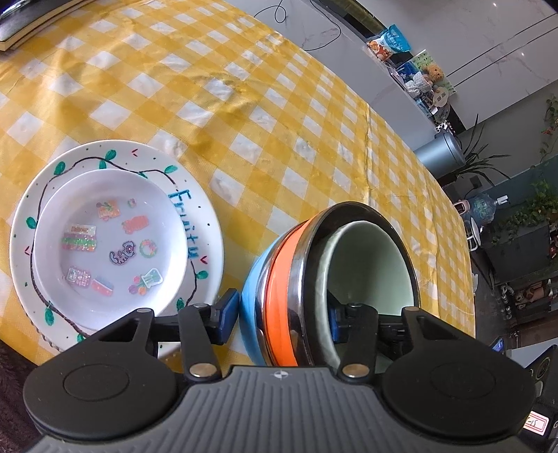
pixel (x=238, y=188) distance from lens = 0.219 meters
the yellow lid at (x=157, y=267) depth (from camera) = not in frame
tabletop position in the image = (x=279, y=104)
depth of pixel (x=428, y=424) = 0.036 meters
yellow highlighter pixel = not in frame
